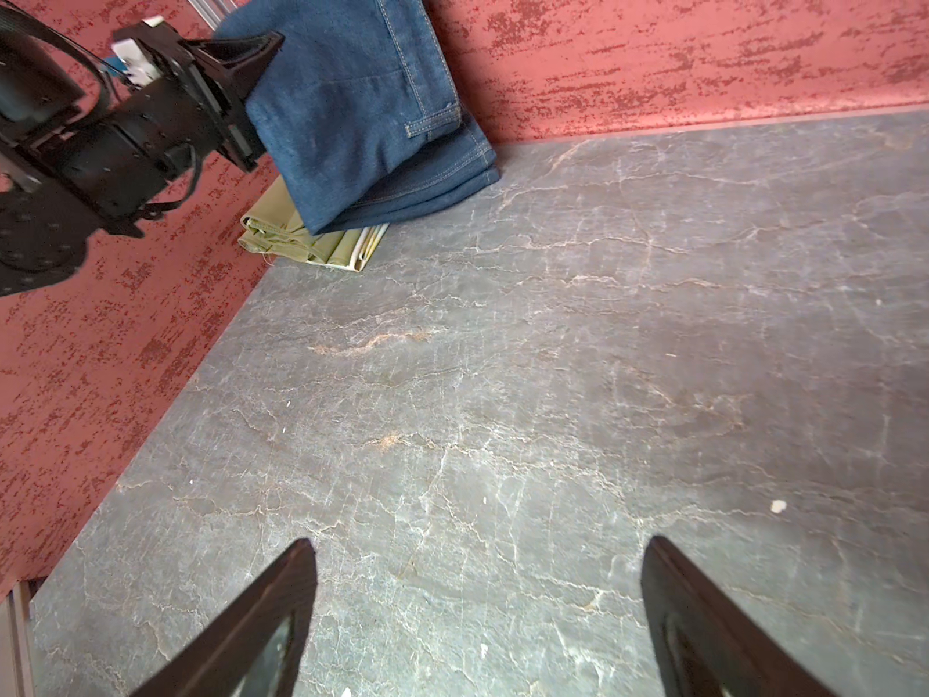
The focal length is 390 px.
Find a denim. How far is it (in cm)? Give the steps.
Location: (373, 139)
Opposite edges: (264, 144), (443, 58)
Size in pixels = √((443 - 264)² + (144 - 58)²) = 199 px
Physical size ≈ 18.8 cm
Distance from the camera = focal length · physical size / size in pixels = 390 · 18.8 / 199 = 36.8 cm
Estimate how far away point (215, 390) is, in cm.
51.3
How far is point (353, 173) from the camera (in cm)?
38.5
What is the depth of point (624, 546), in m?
0.228
